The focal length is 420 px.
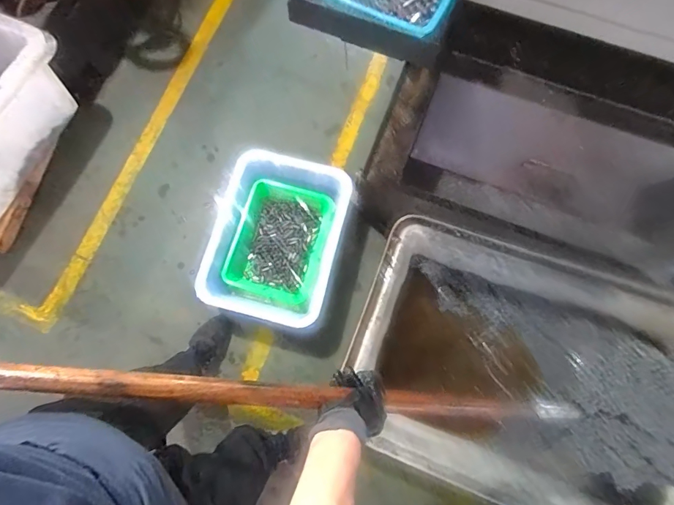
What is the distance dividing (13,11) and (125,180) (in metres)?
0.593

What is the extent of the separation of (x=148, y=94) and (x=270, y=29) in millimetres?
532

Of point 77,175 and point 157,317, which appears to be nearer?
point 157,317

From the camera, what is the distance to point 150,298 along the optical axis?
134.5 centimetres

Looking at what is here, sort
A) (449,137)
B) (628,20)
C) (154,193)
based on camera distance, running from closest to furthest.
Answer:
(628,20) → (449,137) → (154,193)

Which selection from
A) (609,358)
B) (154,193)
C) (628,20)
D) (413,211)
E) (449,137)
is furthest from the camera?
(154,193)

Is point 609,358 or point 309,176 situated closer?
point 609,358

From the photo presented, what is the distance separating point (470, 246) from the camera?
1.201 meters

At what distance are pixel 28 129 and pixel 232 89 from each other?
0.641m

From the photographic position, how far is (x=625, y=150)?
805 millimetres

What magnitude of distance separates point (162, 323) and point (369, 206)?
2.431 feet

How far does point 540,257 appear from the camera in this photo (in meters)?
1.128

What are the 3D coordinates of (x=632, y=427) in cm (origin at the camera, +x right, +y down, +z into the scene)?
(47.6, 28.0, 67.9)

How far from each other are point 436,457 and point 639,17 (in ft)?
3.334

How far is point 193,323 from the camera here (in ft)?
4.308

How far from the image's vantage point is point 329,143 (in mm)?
1488

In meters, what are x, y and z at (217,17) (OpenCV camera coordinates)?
(-0.459, -0.904, 1.579)

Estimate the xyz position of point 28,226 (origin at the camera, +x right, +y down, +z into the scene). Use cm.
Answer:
(-102.5, -8.8, 140.0)

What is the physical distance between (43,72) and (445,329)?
1.428 m

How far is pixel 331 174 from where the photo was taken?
50.35 inches

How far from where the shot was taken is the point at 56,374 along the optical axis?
0.547 meters

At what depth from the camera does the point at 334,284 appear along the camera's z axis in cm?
134.0

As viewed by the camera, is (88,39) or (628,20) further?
(88,39)
